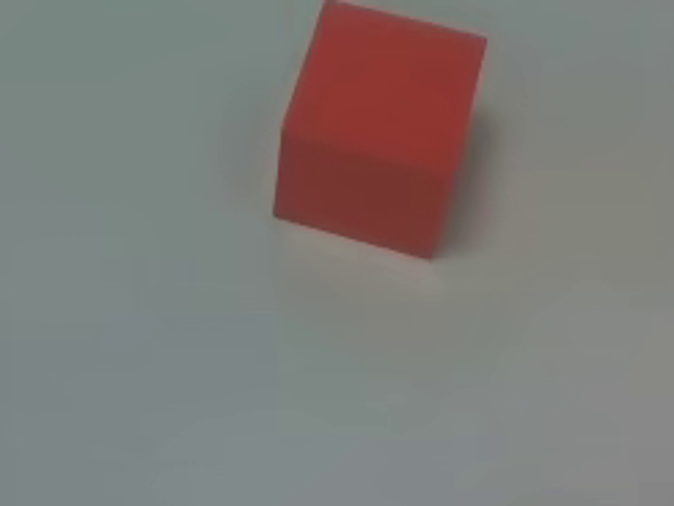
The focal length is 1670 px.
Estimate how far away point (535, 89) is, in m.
0.420
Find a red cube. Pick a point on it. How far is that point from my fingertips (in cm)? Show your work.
Where the fingertips would meet: at (142, 458), depth ≈ 12.0 cm
Red cube: at (372, 136), depth ≈ 37.2 cm
Forward = object depth − fingertip depth = 37.2 − 12.0 = 25.2 cm
Right of the fingertips ≈ 5.6 cm
Down from the fingertips ≈ -0.9 cm
Total distance = √(forward² + right² + down²) = √(25.2² + 5.6² + (-0.9)²) = 25.8 cm
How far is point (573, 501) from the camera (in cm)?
35.2
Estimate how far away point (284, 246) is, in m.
0.392
